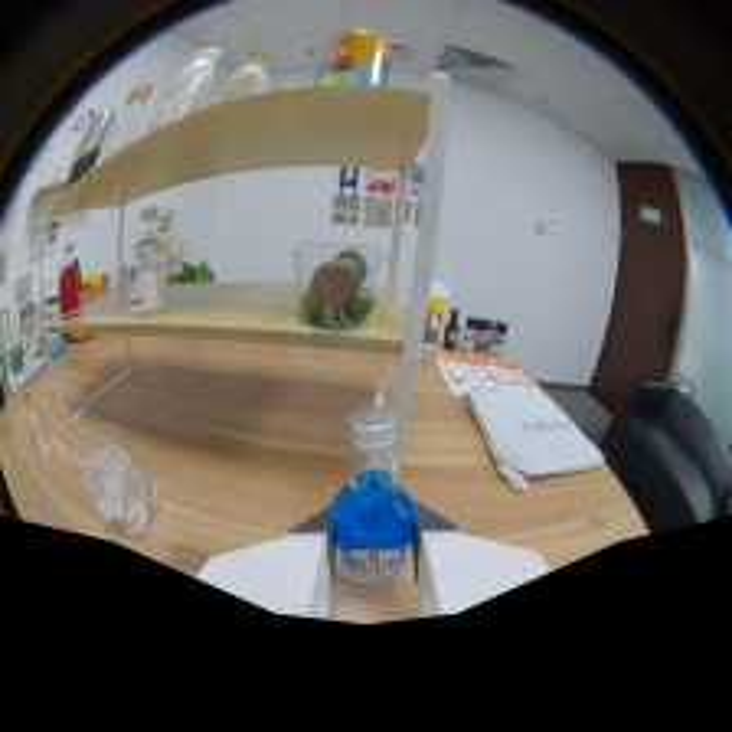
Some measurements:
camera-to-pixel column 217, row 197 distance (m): 1.66
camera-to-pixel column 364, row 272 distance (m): 0.17
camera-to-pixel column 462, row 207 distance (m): 1.71
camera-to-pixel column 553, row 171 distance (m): 1.49
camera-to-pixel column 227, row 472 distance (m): 0.26
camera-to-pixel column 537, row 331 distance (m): 2.08
